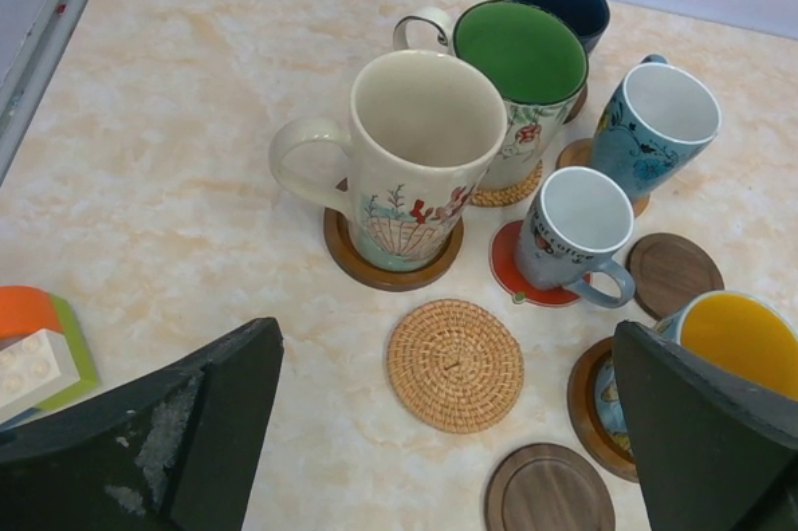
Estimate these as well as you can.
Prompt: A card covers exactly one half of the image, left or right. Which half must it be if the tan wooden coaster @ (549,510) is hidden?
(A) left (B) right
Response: B

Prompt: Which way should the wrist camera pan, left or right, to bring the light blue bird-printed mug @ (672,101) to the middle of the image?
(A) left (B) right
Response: B

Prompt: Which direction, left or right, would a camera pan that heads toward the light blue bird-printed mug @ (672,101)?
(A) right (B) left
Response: A

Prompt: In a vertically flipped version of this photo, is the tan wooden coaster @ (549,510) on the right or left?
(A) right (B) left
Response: A

